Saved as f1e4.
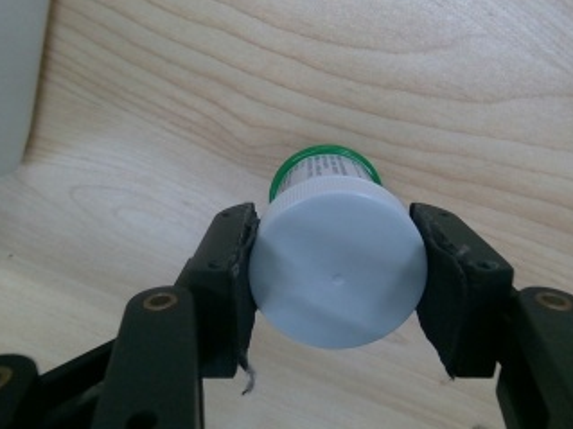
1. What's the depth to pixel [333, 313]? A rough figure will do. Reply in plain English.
From the look of it, pixel [333, 313] is 9 cm from the camera.
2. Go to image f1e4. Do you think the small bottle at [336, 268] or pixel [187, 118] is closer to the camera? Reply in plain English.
From the camera's viewpoint, the closer of the small bottle at [336, 268] and pixel [187, 118] is the small bottle at [336, 268].
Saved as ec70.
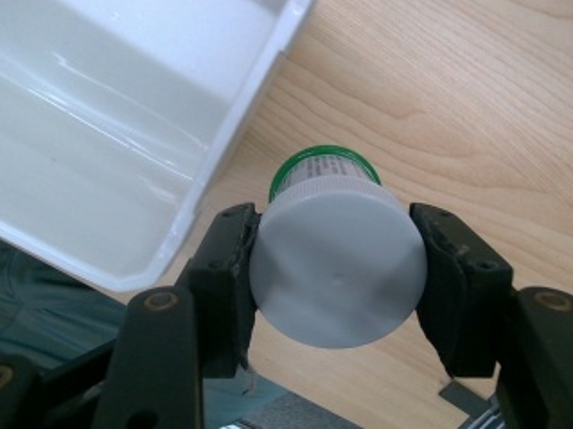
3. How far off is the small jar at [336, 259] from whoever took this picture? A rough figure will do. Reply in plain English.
The small jar at [336, 259] has a depth from the camera of 8 cm.
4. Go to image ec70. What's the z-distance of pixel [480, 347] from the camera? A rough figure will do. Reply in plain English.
The z-distance from the camera to pixel [480, 347] is 7 cm.
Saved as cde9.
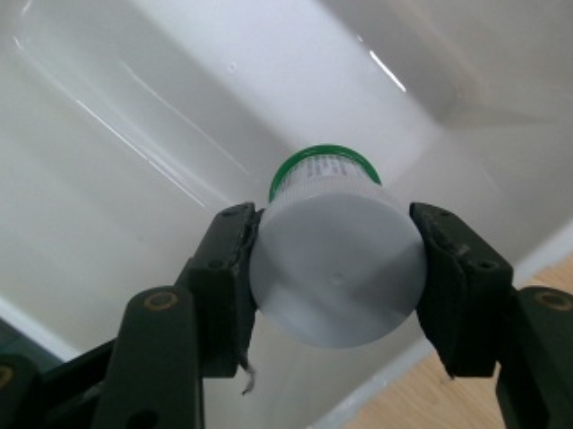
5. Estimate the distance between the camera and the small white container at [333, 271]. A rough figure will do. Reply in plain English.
The small white container at [333, 271] appears at a camera distance of 8 cm.
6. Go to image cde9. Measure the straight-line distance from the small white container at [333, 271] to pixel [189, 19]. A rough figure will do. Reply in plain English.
The actual distance between the small white container at [333, 271] and pixel [189, 19] is close to 18 cm.
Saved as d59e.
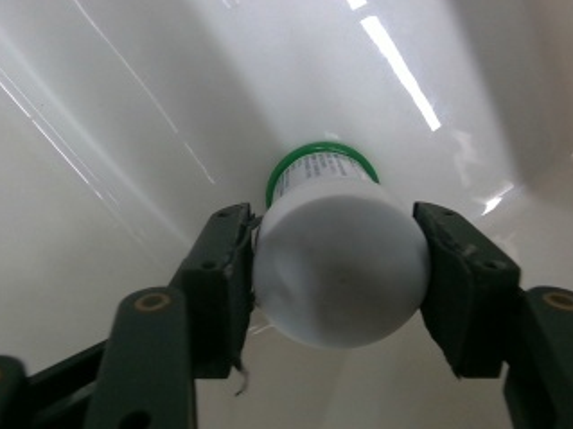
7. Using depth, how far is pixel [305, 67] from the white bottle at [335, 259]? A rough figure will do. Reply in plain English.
The distance of pixel [305, 67] from the white bottle at [335, 259] is about 7 cm.
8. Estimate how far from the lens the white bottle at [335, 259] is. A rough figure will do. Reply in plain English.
From the look of it, the white bottle at [335, 259] is 8 cm from the camera.
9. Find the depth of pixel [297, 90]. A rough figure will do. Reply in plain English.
Pixel [297, 90] lies at roughly 13 cm from the camera.
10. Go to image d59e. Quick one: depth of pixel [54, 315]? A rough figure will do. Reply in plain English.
The distance between the lens and pixel [54, 315] is 16 cm.
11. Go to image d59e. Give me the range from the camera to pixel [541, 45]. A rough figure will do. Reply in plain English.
Pixel [541, 45] has a depth from the camera of 12 cm.
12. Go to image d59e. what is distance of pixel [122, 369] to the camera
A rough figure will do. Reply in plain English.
Relative to the camera, pixel [122, 369] sits at a depth of 6 cm.
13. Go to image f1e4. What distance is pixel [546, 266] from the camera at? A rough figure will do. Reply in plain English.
Along the camera's viewing axis, pixel [546, 266] is 17 cm out.
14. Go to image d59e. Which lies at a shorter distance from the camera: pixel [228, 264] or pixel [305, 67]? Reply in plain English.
In the comparison between pixel [228, 264] and pixel [305, 67], the closer to the camera is pixel [228, 264].
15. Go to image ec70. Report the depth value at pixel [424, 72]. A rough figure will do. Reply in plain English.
The estimated depth of pixel [424, 72] from the camera is 25 cm.
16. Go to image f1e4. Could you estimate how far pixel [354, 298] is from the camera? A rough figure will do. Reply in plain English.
The z-distance from the camera to pixel [354, 298] is 9 cm.
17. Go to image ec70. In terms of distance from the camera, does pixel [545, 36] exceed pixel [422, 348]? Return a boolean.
false
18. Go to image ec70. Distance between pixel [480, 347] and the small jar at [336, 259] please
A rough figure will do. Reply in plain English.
From pixel [480, 347] to the small jar at [336, 259] it is 3 cm.
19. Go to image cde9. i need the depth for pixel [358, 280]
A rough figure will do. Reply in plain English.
The depth of pixel [358, 280] is 9 cm.
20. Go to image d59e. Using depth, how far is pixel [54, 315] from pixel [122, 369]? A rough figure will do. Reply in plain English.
Measured point to point, pixel [54, 315] and pixel [122, 369] are 13 cm apart.
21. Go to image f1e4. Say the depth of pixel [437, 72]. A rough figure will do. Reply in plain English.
The distance between the lens and pixel [437, 72] is 15 cm.
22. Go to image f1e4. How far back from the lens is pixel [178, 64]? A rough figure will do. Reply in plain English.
Pixel [178, 64] is at a depth of 15 cm.
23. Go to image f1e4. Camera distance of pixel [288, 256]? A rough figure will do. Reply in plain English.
From the look of it, pixel [288, 256] is 8 cm from the camera.
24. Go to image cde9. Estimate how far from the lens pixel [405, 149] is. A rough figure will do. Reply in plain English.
Looking through the camera, pixel [405, 149] is about 22 cm away.
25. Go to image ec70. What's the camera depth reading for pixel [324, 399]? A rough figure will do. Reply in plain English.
In camera coordinates, pixel [324, 399] has a depth of 35 cm.
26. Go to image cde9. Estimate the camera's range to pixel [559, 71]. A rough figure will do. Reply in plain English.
The camera is separated from pixel [559, 71] by 12 cm.
